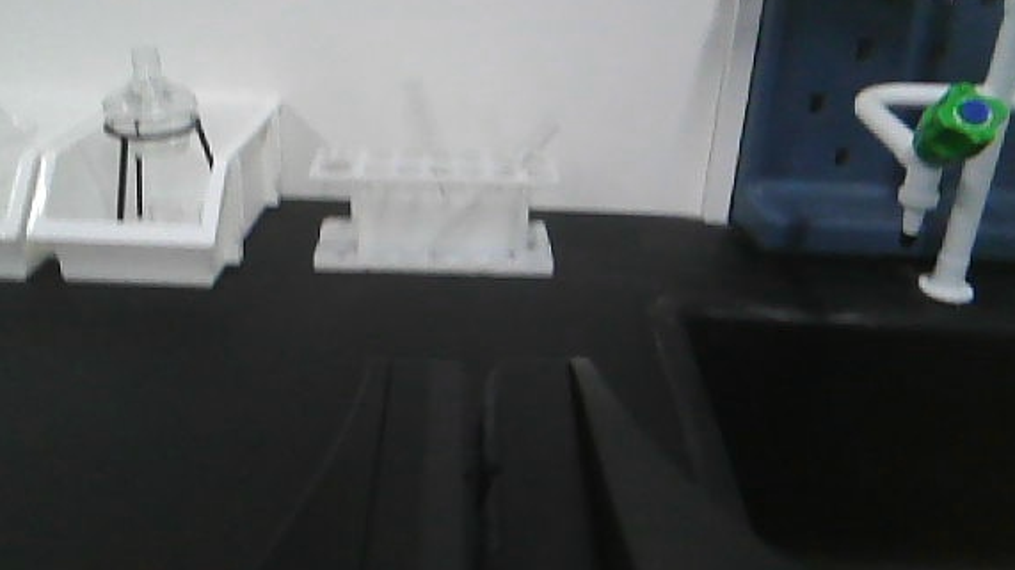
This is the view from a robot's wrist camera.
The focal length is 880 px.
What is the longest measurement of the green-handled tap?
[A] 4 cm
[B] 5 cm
[B] 5 cm
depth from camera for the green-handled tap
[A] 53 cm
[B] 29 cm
[A] 53 cm
